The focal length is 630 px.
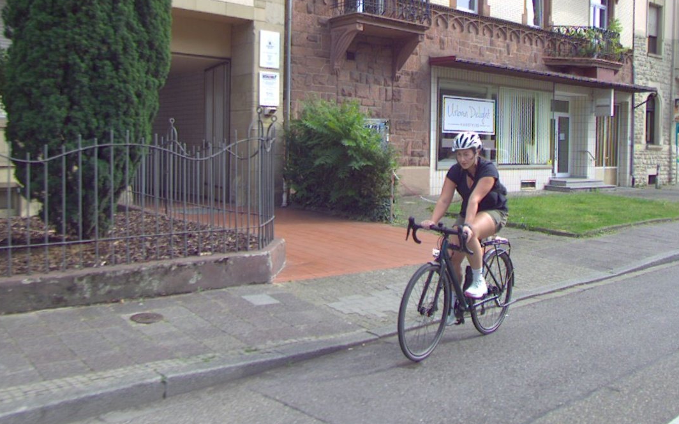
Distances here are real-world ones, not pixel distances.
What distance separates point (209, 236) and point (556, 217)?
289 inches

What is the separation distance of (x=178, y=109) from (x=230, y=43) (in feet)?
13.2

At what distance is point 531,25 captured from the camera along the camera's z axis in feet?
64.7

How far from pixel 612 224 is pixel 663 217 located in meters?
2.37

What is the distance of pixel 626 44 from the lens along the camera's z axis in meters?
23.5

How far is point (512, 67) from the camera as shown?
1783 cm

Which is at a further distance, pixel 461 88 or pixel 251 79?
pixel 461 88

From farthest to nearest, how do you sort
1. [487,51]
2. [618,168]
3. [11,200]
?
[618,168] > [487,51] > [11,200]

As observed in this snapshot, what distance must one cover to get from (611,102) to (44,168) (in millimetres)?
20506

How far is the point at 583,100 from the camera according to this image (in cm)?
2260

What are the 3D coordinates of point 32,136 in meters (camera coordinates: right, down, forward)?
(-2.90, -0.68, 5.78)

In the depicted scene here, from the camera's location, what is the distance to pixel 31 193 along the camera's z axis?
19.7 feet

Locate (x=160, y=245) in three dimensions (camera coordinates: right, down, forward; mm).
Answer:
(-1850, 329, 6509)

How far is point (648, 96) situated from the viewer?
2504cm

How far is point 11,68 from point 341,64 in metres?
9.85

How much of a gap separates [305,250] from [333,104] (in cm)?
455

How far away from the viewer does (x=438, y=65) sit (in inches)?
674

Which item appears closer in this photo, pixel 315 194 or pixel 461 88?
pixel 315 194

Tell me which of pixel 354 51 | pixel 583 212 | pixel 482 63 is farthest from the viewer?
pixel 482 63

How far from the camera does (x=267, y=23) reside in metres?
13.2

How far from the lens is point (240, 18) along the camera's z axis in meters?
13.3

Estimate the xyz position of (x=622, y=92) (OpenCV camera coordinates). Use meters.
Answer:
(10.40, -4.25, 23.67)

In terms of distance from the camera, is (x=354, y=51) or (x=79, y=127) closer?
(x=79, y=127)
